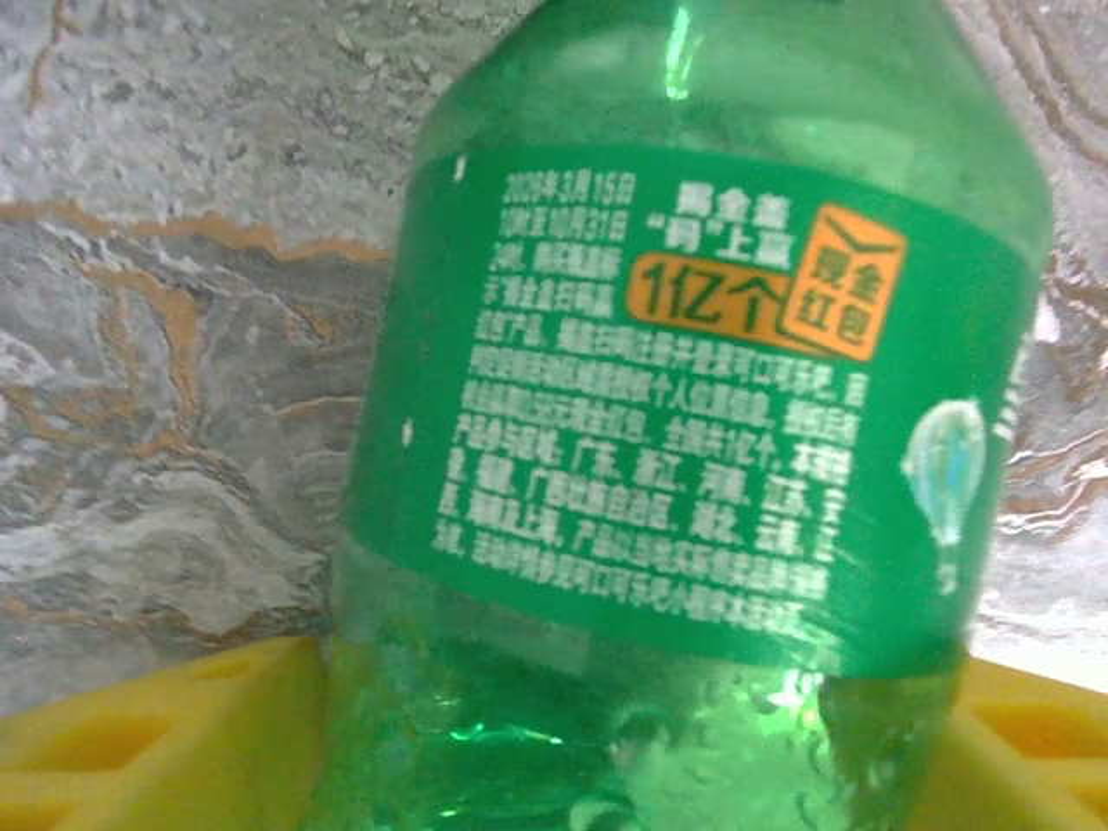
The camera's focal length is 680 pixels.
> would the green label be more than 2 cm across
Yes
> The green label, length end to end? A rough figure will do.
Roughly 7 cm
> Give me the depth of the green bottle. A rough figure will do.
Roughly 6 cm
> How far off is the green label from whoever took this picture? A rough figure will do.
Roughly 6 cm
